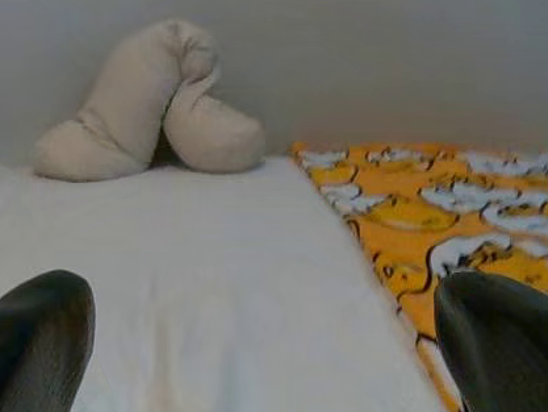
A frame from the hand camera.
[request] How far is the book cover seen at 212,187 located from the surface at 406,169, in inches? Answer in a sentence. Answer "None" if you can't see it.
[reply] None
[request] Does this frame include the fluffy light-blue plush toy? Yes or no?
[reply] no
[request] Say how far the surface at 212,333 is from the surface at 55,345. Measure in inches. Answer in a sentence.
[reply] Between the surface at 212,333 and the surface at 55,345, the distance is 16.0 inches.
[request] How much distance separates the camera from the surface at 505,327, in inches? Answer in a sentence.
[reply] The surface at 505,327 is at a depth of 3.2 inches.
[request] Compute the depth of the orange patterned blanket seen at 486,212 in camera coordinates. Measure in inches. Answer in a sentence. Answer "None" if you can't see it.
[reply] By my estimate, the orange patterned blanket seen at 486,212 is 31.3 inches from the camera.
